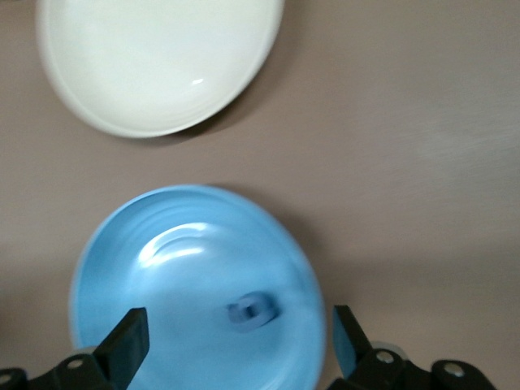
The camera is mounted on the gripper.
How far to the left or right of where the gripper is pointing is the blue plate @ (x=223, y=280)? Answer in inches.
0.8 in left
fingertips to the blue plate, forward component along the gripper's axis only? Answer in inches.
About 3.3 in
